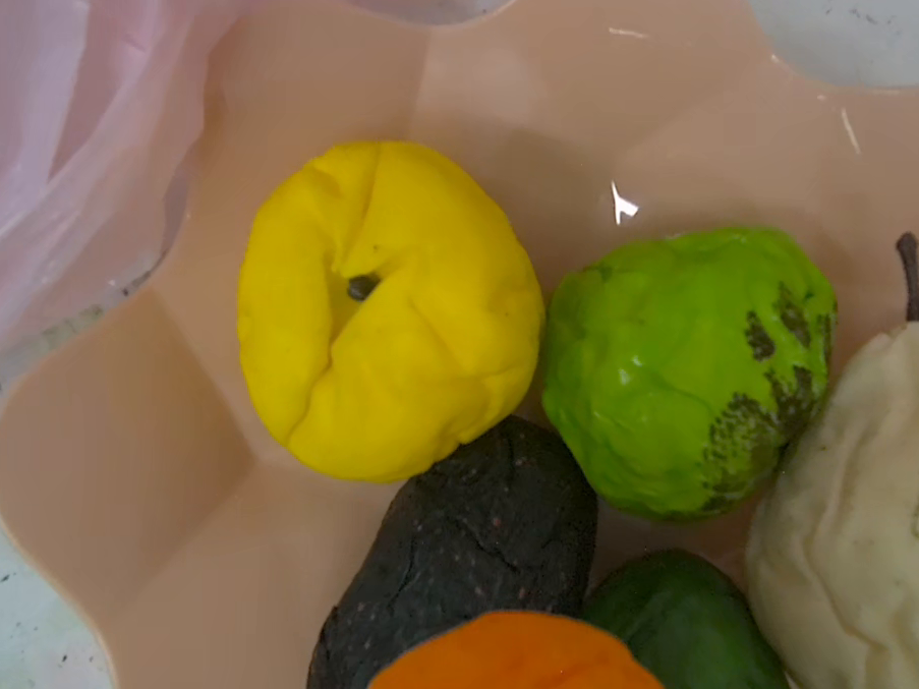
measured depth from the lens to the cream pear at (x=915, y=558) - 13.3 centimeters.
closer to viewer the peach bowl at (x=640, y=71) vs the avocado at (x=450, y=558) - The avocado.
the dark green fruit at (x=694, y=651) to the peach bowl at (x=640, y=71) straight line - 13.6 centimeters.
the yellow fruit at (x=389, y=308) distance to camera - 12.9 centimeters.
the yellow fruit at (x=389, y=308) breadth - 6.0 centimeters.
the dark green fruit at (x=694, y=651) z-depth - 15.1 centimeters.
